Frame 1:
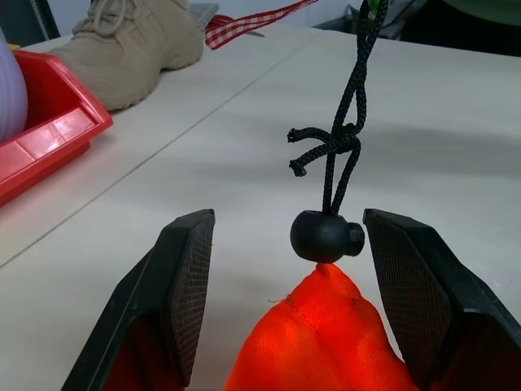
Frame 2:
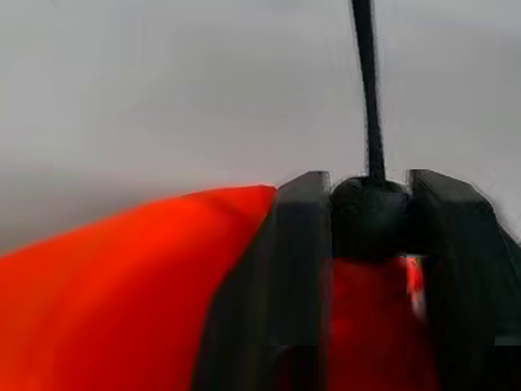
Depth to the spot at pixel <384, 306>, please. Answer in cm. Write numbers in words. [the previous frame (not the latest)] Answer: Ten centimetres.
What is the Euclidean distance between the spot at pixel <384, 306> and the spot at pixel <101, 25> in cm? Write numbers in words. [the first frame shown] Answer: Thirty-eight centimetres.
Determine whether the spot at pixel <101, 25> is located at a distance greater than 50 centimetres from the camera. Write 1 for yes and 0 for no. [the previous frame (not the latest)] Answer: 0
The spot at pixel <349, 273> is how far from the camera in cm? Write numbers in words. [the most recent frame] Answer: Nine centimetres.
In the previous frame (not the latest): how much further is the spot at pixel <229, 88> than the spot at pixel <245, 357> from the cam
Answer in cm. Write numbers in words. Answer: Thirty-one centimetres.
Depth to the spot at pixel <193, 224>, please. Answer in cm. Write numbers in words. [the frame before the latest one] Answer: Nine centimetres.
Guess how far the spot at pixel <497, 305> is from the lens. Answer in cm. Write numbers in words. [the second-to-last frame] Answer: Six centimetres.
